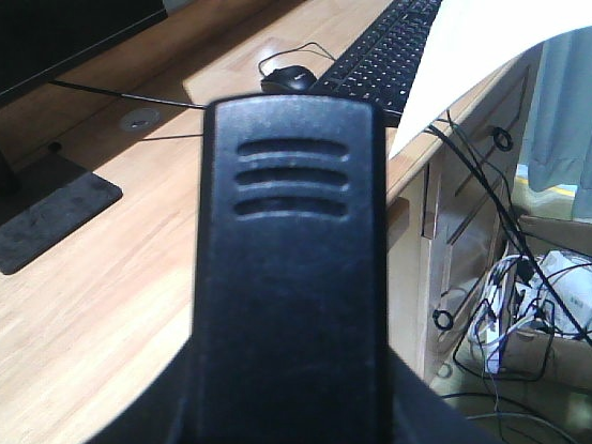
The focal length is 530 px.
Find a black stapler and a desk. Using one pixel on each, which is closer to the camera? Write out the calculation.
Black stapler: at (291, 268), depth ~ 8.9 cm
Desk: at (72, 310), depth ~ 55.1 cm
Depths: 8.9 < 55.1
Answer: black stapler
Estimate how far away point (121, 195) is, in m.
0.687
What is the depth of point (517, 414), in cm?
114.6
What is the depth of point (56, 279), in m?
0.589
